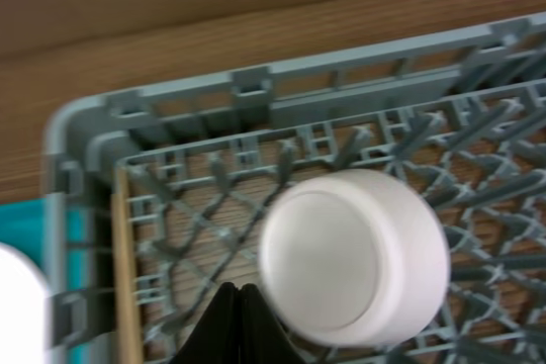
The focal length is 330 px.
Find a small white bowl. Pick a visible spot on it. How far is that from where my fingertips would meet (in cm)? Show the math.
Where the fingertips would meet: at (237, 301), depth: about 9.5 cm
Small white bowl: at (354, 253), depth: about 19.5 cm
Forward = object depth - fingertip depth = 19.5 - 9.5 = 10.0 cm
Right of the fingertips: about 7.0 cm
Down from the fingertips: about 0.8 cm
Distance = sqrt(forward^2 + right^2 + down^2) = sqrt(10.0^2 + 7.0^2 + 0.8^2) = 12.2 cm
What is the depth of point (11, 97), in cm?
37.0
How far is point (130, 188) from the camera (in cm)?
30.5
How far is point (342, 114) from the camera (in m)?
0.300
